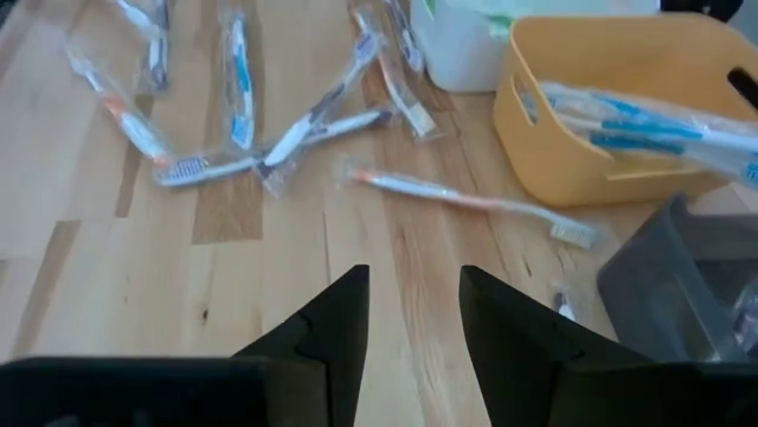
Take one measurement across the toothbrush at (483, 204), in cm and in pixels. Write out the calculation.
Actual size ≈ 19.3 cm
Edges: (348, 164), (598, 238)
Apparent size = √((598 − 348)² + (238 − 164)²) = 261 px
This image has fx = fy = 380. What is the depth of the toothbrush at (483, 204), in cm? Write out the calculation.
Depth = focal length × actual size ÷ apparent size = 380 × 19.3 ÷ 261 = 28.1 cm
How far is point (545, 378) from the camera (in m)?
0.06
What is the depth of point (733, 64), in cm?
31.4
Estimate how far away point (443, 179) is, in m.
0.30
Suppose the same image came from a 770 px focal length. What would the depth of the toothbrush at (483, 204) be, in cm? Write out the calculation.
Depth = focal length × actual size ÷ apparent size = 770 × 19.3 ÷ 261 = 56.9 cm
